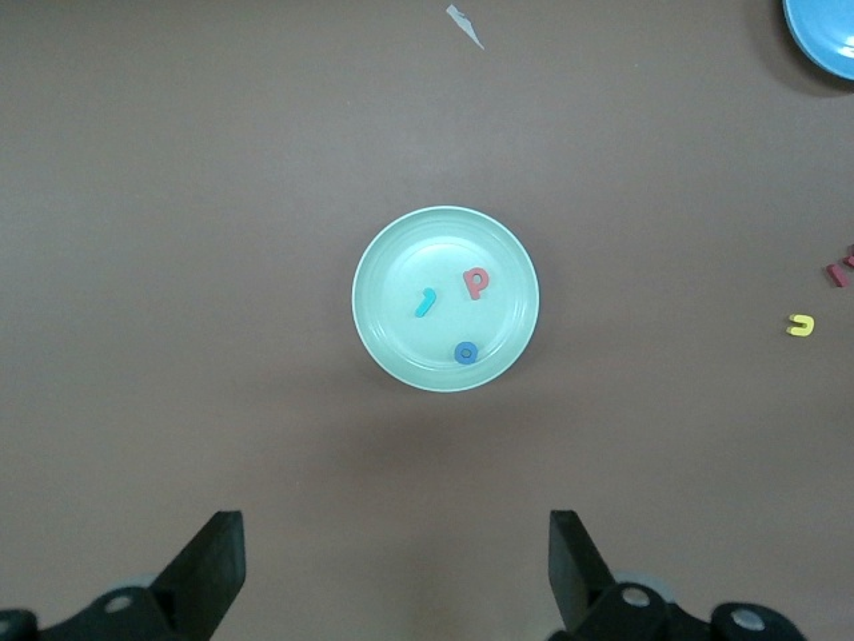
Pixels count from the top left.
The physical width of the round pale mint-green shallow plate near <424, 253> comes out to 19.6 cm.
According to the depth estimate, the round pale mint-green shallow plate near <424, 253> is 55.9 cm from the camera.
